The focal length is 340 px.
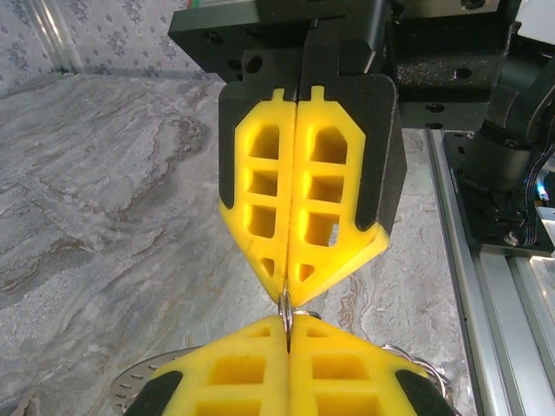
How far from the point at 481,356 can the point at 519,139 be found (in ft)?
0.632

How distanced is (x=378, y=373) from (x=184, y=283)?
251 mm

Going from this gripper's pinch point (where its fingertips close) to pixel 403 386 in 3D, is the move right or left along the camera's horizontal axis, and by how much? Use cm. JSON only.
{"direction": "right", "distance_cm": 2.0}

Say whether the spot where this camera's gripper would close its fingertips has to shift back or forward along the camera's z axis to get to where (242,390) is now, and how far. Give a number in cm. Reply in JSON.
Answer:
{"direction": "back", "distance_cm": 3.4}

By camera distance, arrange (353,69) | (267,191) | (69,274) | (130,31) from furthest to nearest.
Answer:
(130,31) → (69,274) → (267,191) → (353,69)

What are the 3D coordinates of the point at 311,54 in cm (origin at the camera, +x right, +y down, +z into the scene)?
(0.8, -4.1, 9.0)

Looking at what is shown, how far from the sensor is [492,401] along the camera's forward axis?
218mm

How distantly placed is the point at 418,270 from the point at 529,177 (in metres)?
0.151

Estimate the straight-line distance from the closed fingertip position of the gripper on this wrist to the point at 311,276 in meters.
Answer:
0.018

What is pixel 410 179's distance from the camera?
0.387 metres

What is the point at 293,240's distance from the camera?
3.96 inches

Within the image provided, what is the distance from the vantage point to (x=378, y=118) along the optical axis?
85 millimetres

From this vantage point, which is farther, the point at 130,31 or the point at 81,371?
the point at 130,31

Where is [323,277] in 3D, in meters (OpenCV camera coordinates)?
(0.012, 0.020, 0.098)

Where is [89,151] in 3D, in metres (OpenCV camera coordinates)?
(-0.254, -0.076, 0.447)

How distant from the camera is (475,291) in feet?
0.913

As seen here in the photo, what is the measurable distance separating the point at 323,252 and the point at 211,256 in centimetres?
23.0

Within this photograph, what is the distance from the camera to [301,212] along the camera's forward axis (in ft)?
0.323

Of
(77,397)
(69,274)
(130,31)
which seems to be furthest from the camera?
(130,31)

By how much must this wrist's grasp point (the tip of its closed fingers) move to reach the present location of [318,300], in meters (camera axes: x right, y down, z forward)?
(0.029, 0.039, 0.182)

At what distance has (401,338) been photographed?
0.818ft

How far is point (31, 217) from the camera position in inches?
14.04

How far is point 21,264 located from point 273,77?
1.086 feet

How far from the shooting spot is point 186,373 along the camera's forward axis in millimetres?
64

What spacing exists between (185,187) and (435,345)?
0.290 meters

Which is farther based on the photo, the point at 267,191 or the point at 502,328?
the point at 502,328

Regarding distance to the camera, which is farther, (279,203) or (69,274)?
(69,274)
